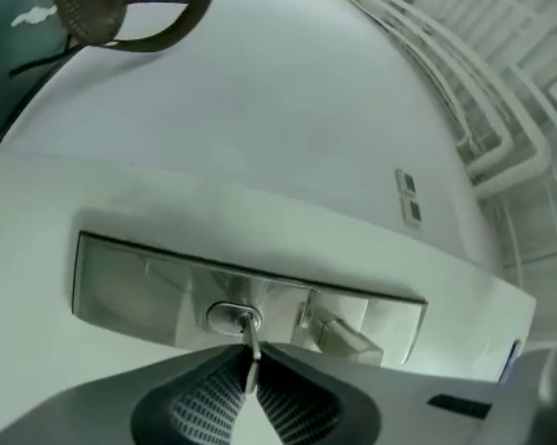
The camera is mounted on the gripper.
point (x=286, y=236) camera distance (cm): 14.4
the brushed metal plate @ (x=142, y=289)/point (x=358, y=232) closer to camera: brushed metal plate @ (x=142, y=289)
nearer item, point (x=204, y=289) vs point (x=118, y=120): point (x=204, y=289)
